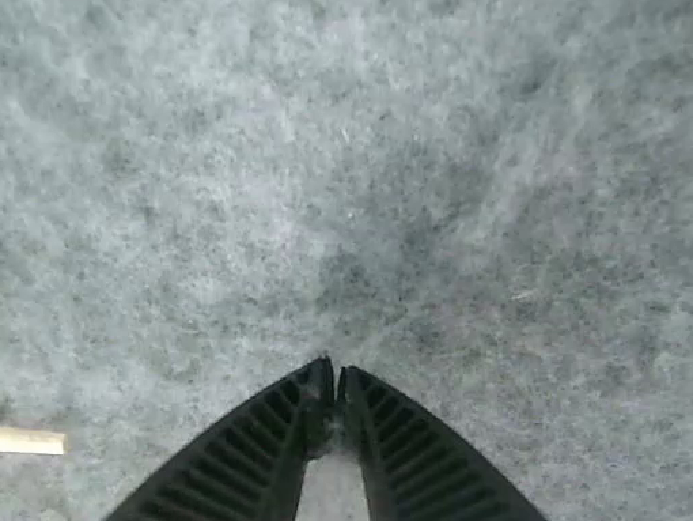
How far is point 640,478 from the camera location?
0.433 feet

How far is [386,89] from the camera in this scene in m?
0.117

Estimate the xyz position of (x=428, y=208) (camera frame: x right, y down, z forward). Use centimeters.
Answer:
(1.6, -1.0, 12.1)

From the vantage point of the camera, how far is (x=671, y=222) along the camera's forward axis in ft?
0.387

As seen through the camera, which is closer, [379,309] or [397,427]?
[397,427]

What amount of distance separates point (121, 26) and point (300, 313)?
0.207ft

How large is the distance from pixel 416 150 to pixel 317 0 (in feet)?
0.106

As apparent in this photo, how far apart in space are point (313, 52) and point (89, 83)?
42 millimetres

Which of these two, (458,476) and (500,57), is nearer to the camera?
(458,476)

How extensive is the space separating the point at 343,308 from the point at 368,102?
4.1 cm

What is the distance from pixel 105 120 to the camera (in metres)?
0.121

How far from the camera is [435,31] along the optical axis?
0.114 meters

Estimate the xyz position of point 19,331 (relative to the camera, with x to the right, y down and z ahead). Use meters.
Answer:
(-0.068, 0.015, 0.131)

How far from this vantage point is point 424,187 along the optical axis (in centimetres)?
12.0

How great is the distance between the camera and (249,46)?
0.116m

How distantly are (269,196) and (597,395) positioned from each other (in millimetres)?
80

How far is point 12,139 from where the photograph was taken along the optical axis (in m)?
0.122

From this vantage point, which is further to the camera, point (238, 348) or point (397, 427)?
point (238, 348)

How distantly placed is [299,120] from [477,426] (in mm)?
74

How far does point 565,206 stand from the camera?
4.66 inches

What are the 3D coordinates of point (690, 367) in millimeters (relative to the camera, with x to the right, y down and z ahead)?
(73, 23, 125)
